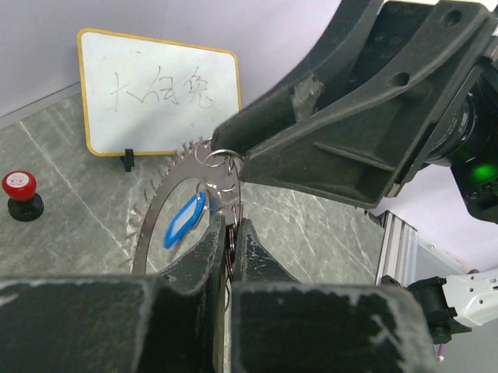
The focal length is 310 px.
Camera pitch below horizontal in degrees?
47°
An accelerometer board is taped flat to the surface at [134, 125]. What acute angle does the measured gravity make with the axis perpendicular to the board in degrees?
33°
